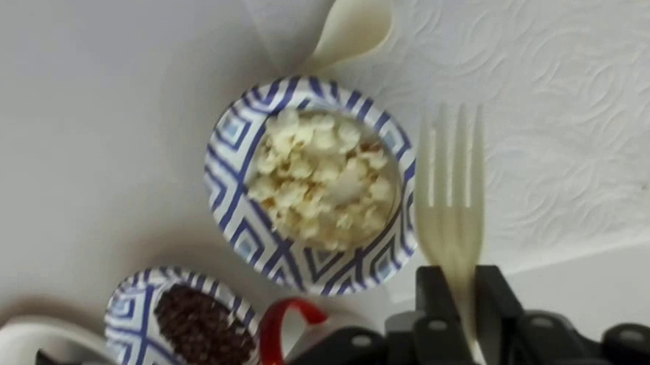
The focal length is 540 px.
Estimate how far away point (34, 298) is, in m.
0.511
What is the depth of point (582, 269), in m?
0.361
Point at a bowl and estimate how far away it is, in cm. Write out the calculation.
Location: (319, 271)
Edges: (307, 76), (311, 292)
Apparent size = √((311 − 307)² + (292 − 76)²) = 216 px
Physical size ≈ 14.4 cm
Distance = focal length × physical size ÷ apparent size = 540 × 14.4 ÷ 216 = 36.0 cm
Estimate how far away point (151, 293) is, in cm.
45.1
